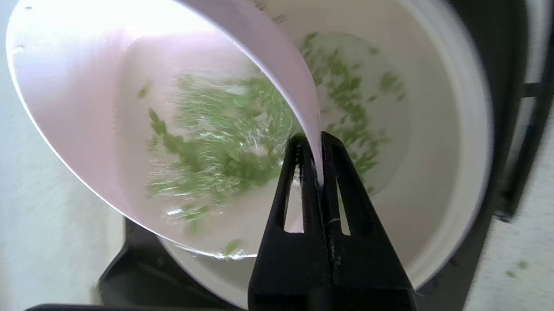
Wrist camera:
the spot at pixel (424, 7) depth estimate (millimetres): 154
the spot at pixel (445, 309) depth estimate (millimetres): 185
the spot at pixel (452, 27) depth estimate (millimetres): 150
